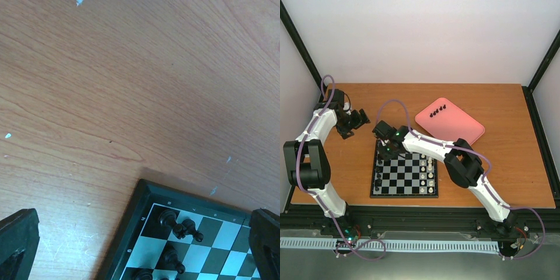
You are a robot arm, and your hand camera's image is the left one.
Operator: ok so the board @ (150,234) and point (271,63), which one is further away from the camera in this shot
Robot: I think point (271,63).
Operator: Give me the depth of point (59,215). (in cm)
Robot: About 18.7 cm from the camera.
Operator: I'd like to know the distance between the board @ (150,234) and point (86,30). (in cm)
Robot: Around 17.8 cm, point to point.
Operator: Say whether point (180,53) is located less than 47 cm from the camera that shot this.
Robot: Yes.
